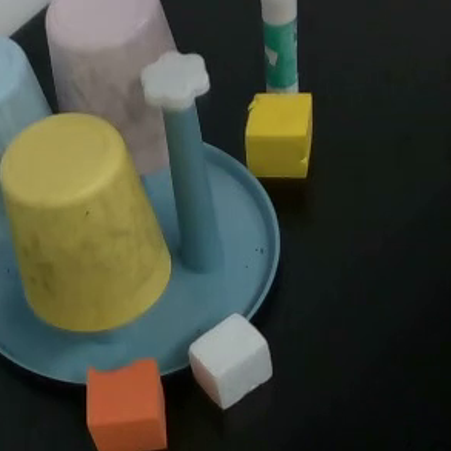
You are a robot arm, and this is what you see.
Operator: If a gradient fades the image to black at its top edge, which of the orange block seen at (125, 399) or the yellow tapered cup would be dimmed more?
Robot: the yellow tapered cup
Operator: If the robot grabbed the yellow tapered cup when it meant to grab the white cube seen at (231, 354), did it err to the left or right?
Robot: left
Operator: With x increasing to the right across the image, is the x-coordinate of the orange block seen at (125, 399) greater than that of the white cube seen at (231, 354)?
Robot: no
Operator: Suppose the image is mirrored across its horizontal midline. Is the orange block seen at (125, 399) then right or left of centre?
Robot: left
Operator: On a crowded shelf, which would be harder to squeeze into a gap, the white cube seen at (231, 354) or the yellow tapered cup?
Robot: the yellow tapered cup
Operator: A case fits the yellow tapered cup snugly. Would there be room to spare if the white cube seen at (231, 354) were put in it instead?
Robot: yes
